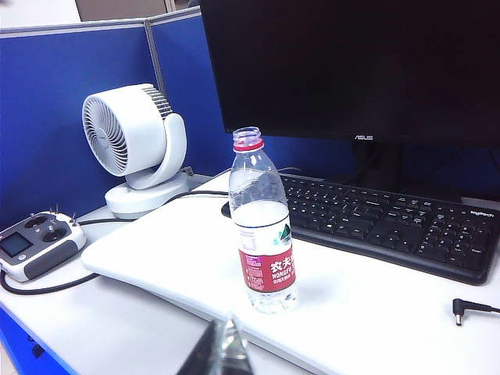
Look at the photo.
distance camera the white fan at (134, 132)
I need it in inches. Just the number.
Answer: 30.5
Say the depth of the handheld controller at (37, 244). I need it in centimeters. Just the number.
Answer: 69.9
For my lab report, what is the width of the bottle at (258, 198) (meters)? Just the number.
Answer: 0.056
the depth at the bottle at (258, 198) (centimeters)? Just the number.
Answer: 36.0
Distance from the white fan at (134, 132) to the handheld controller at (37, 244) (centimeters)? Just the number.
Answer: 29.3
